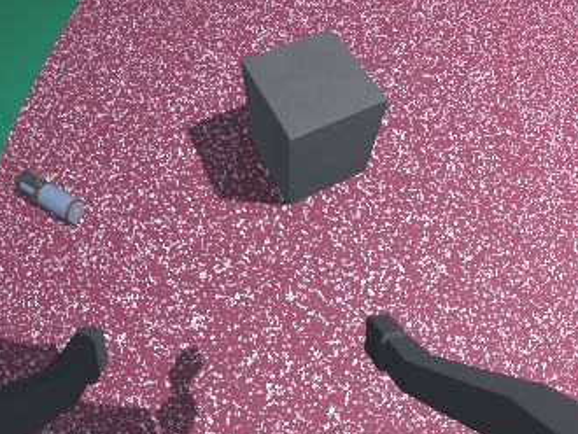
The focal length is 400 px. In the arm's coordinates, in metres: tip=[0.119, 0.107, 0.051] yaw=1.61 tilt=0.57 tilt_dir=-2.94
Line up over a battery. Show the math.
Battery: pixel (49, 196)
Spot straight below the gripper: (260, 359)
Offset right in the image ≈ -0.159 m
Offset up in the image ≈ 0.124 m
Image right, in the arm's axes = (cos(yaw), sin(yaw)) = (cos(1.61), sin(1.61)) = (-0.039, 0.999)
Image up, in the arm's axes = (-sin(yaw), cos(yaw)) = (-0.999, -0.039)
Move = offset right × image right + offset up × image up = -0.159 × (-0.039, 0.999) + 0.124 × (-0.999, -0.039) = (-0.118, -0.164) m
New position = tip + move = (0.119, 0.107) + (-0.118, -0.164) = (0.001, -0.057) m
Length of the move = √((-0.118)² + (-0.164)²) = 0.202 m
Lined up before the move (within 0.02 m)? 0.202 ≥ 0.02, so no
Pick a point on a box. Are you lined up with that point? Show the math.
Box: pixel (312, 114)
Spot straight below the gripper: (260, 359)
Offset right in the image ≈ 0.043 m
Offset up in the image ≈ 0.125 m
Image right, in the arm's axes = (cos(yaw), sin(yaw)) = (cos(1.61), sin(1.61)) = (-0.039, 0.999)
Image up, in the arm's axes = (-sin(yaw), cos(yaw)) = (-0.999, -0.039)
Move = offset right × image right + offset up × image up = 0.043 × (-0.039, 0.999) + 0.125 × (-0.999, -0.039) = (-0.127, 0.038) m
New position = tip + move = (0.119, 0.107) + (-0.127, 0.038) = (-0.008, 0.145) m
Length of the move = √((-0.127)² + 0.038²) = 0.133 m
Lined up (within 0.02 m)? 0.133 ≥ 0.02, so no
